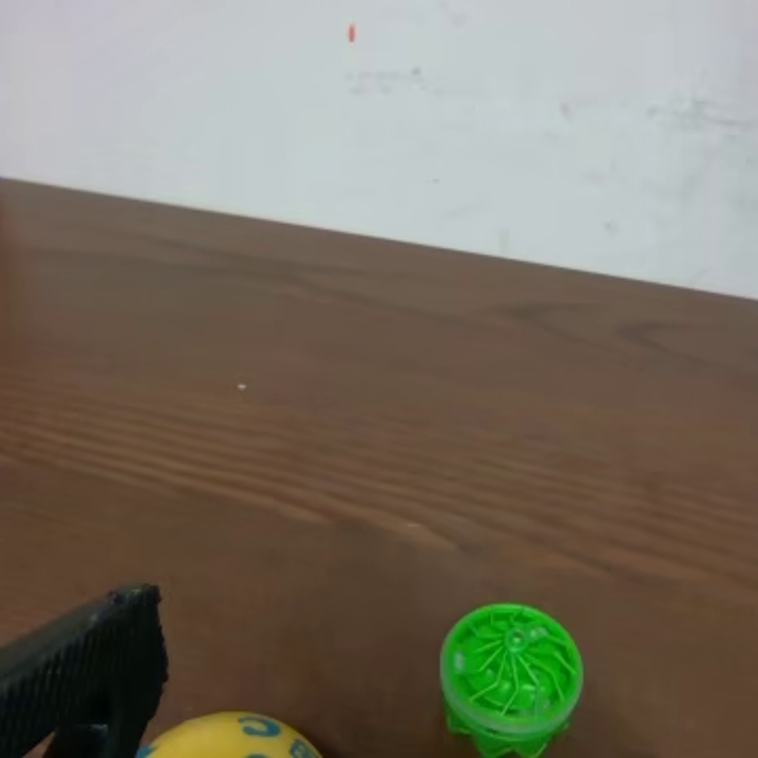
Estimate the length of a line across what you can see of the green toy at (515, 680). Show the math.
Real size: about 5.0 cm
Edge pixels: (441, 680), (582, 680)
Apparent size = 582 - 441 = 141 px
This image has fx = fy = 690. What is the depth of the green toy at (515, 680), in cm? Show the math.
Depth = focal length * real size / apparent size = 690 * 5.0 / 141 = 24.5 cm
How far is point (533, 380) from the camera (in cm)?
45.0
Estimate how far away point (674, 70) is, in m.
0.508
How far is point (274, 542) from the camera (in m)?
0.310
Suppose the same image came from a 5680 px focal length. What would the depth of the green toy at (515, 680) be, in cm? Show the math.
Depth = focal length * real size / apparent size = 5680 * 5.0 / 141 = 201.4 cm
